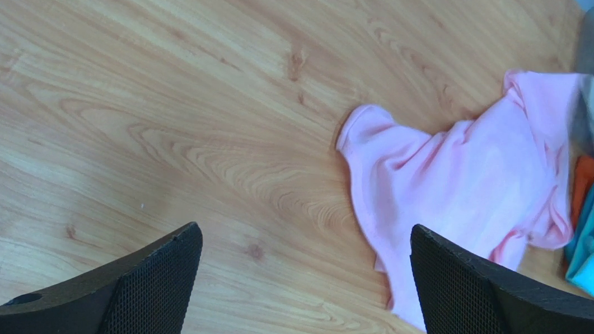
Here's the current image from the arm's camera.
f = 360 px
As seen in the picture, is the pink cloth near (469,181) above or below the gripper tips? above
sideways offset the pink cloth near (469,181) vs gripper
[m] 0.186 meters to the right
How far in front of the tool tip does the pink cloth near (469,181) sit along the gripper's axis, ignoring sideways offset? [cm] 19.0 centimeters
